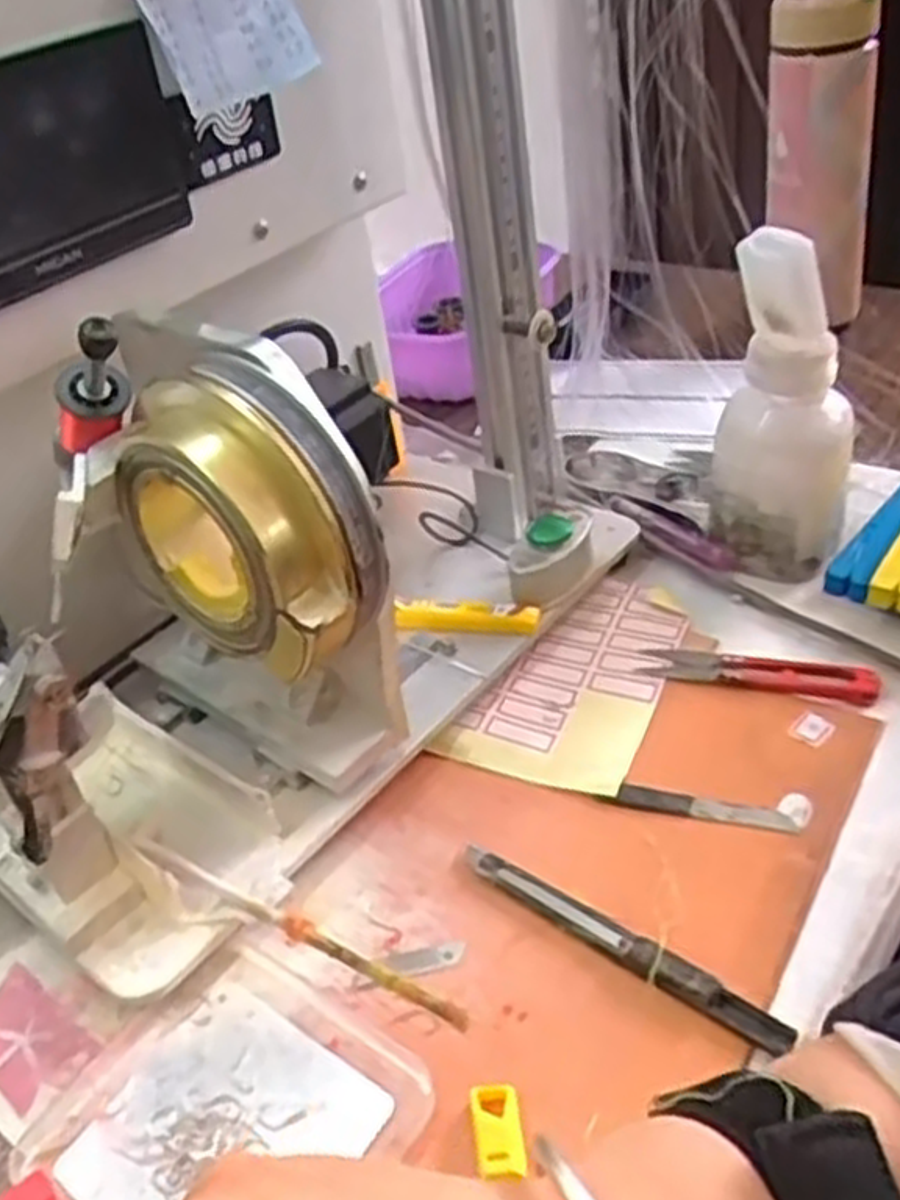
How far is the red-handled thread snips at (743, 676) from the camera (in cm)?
49.7
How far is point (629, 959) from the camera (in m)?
0.39
